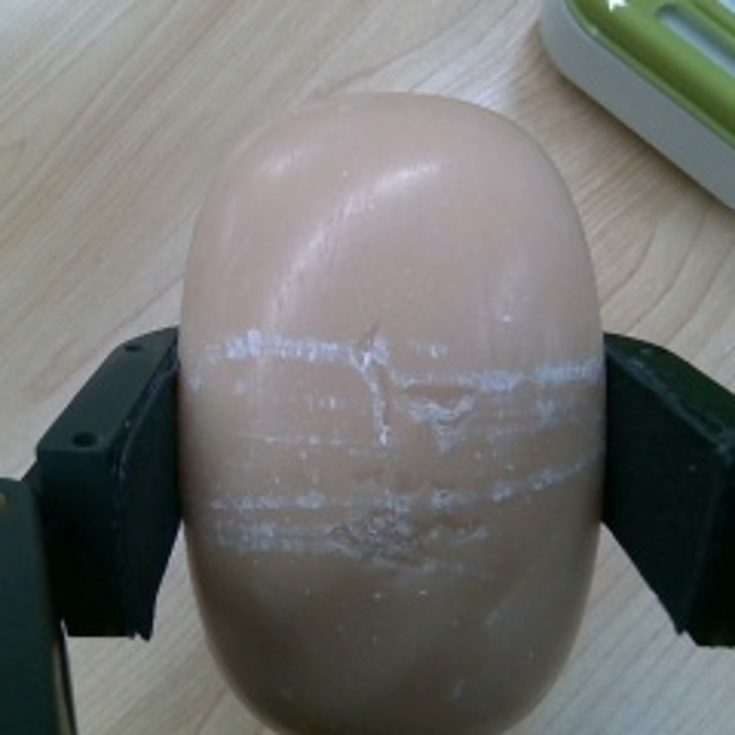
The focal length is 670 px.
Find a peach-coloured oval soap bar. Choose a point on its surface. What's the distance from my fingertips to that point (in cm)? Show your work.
Where the fingertips would meet: pixel (375, 412), depth ≈ 11.4 cm
Peach-coloured oval soap bar: pixel (393, 332), depth ≈ 7.6 cm
Ahead = object depth - fingertip depth = 7.6 - 11.4 = -3.8 cm
Right of the fingertips ≈ -0.1 cm
Down from the fingertips ≈ -1.2 cm
Straight-line distance = √(ahead² + right² + down²) = √((-3.8)² + (-0.1)² + (-1.2)²) = 4.0 cm
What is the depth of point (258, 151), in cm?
8.6
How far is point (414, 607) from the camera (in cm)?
7.4
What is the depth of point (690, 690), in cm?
16.5
